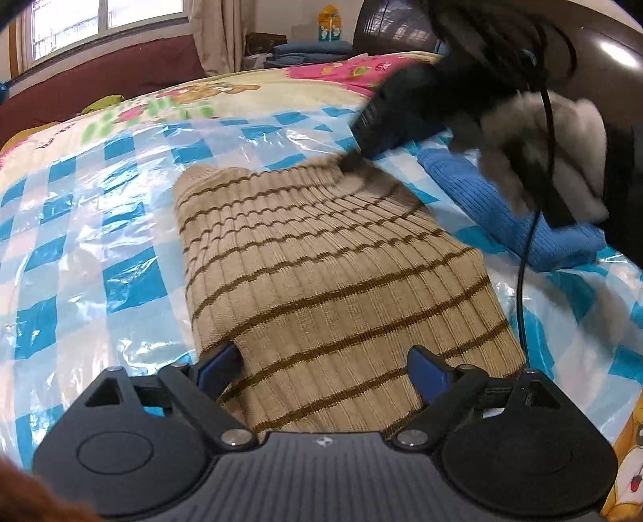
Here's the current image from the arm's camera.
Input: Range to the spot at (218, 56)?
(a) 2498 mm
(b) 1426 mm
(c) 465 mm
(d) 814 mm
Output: (b) 1426 mm
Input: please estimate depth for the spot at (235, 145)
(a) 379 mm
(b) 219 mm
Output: (a) 379 mm
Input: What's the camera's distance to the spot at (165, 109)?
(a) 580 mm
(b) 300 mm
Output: (a) 580 mm
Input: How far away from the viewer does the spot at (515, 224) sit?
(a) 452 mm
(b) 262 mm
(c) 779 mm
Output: (b) 262 mm
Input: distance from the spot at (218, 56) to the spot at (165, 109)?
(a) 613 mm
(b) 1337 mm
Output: (b) 1337 mm
